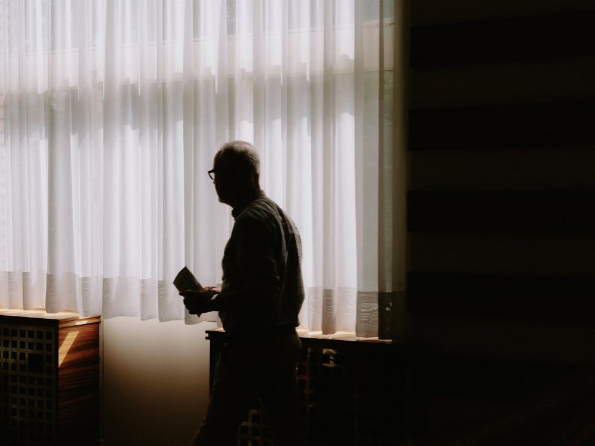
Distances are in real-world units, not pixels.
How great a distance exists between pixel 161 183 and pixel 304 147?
716mm

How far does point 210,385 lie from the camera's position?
8.54ft

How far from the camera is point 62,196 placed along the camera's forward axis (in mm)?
2963

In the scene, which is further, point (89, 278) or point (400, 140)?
point (89, 278)

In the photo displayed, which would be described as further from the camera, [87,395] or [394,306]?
[87,395]

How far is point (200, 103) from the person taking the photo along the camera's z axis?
8.92 feet

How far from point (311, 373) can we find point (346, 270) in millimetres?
443

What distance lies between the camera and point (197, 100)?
2720 mm

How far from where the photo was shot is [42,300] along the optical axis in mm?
3035

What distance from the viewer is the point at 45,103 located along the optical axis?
302 cm

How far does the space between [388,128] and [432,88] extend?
23 centimetres

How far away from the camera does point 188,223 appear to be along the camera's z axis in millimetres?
2716

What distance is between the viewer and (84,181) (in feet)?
9.67

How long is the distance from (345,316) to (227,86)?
3.73 ft

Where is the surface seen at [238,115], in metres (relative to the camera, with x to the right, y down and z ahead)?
(-0.26, -0.48, 2.66)

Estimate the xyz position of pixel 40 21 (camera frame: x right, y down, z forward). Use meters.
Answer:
(-1.30, -1.02, 3.04)

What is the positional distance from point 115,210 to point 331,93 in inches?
47.3

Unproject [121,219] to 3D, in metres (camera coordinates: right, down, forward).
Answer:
(-0.84, -0.02, 2.86)

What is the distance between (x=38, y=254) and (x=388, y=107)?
1884 millimetres

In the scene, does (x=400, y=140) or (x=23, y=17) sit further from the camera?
(x=23, y=17)

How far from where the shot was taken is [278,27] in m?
2.62
